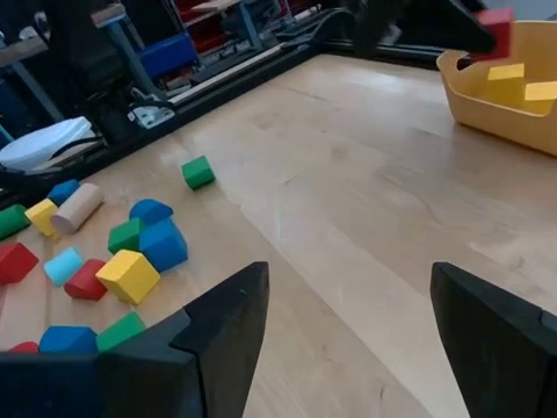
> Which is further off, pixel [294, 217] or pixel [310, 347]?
Pixel [294, 217]
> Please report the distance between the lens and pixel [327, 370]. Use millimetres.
~208 millimeters
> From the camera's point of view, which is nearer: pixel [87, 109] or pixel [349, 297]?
Pixel [349, 297]
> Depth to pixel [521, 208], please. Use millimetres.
~243 millimeters
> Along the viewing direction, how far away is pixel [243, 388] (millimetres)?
~85 millimeters
